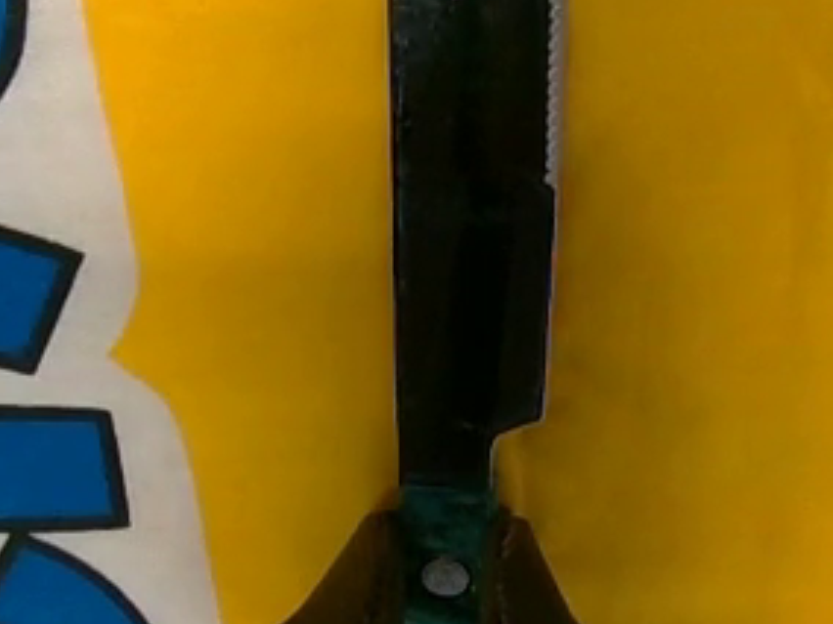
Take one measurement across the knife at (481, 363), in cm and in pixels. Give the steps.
Real span ≈ 1.6 cm
Endpoints: (396, 365), (543, 362)
Span in pixels = √((543 - 396)² + (365 - 362)²) = 147 px
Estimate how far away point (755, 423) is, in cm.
14.0
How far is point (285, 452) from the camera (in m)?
0.14
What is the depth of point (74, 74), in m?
0.11
